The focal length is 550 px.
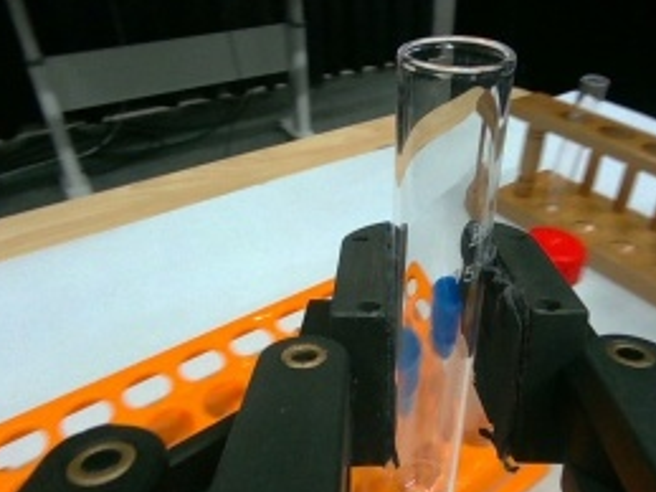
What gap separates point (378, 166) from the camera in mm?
474

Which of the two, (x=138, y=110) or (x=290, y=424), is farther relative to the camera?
(x=138, y=110)

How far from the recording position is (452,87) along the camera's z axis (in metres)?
0.061

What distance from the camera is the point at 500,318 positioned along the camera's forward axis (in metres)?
0.070

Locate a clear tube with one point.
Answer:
[449, 262]

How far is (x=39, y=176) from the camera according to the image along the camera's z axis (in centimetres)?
180.9

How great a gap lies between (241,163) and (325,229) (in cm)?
16.5

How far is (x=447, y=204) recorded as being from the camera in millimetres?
67

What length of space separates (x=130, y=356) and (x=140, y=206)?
19.3 cm

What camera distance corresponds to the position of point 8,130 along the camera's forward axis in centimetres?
195.2

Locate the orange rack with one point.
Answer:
(160, 391)

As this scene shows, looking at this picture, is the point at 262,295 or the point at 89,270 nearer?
the point at 262,295

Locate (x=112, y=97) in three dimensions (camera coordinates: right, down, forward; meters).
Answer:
(-0.615, -0.428, 1.655)

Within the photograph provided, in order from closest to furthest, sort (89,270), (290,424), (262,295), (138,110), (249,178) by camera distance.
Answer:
(290,424) → (262,295) → (89,270) → (249,178) → (138,110)

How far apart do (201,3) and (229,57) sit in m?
0.307

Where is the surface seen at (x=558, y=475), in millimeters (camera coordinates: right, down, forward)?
(101, 100, 230)

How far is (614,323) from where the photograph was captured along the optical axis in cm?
30.6

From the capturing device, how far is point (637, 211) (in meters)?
0.373

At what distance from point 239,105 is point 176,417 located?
2158mm
